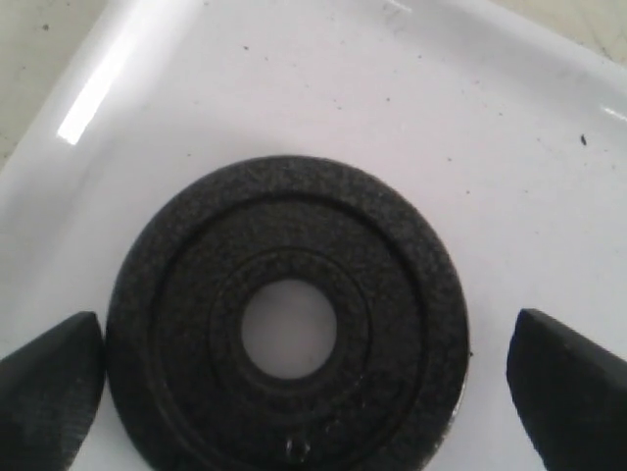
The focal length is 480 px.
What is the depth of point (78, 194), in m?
0.140
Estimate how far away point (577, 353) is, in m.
0.093
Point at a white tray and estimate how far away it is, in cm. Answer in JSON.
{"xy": [295, 88], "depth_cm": 14.9}
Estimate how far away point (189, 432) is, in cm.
11.0
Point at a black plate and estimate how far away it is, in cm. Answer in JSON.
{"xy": [295, 393], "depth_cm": 11.4}
